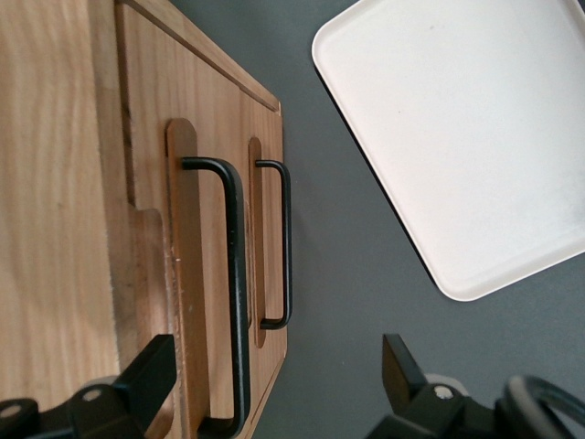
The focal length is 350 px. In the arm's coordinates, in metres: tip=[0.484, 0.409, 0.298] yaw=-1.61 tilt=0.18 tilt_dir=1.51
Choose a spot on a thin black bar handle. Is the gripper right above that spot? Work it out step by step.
Thin black bar handle: pixel (240, 375)
Spot straight below the gripper: (334, 230)
Offset right in the picture ~ -0.030 m
Offset up in the picture ~ -0.041 m
Picture right, in the arm's axes = (cos(yaw), sin(yaw)) = (cos(-1.61), sin(-1.61)) = (-0.039, -0.999)
Picture up, in the arm's axes = (-sin(yaw), cos(yaw)) = (0.999, -0.039)
Move = offset right * picture right + offset up * picture up = -0.030 * (-0.039, -0.999) + (-0.041) * (0.999, -0.039) = (-0.040, 0.032) m
Target = tip + move = (0.484, 0.409) + (-0.040, 0.032) = (0.444, 0.441) m
Distance to move = sqrt((-0.040)**2 + 0.032**2) = 0.051 m
Lined up (within 0.02 m)? 0.051 >= 0.02, so no
